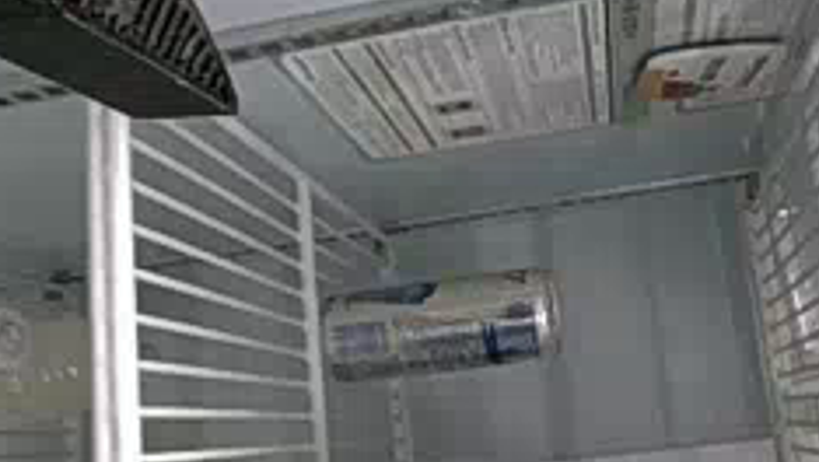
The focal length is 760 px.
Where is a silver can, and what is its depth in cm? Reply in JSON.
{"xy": [474, 320], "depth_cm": 41.5}
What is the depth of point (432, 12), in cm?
29.7
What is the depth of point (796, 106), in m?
0.41
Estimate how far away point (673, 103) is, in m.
0.41
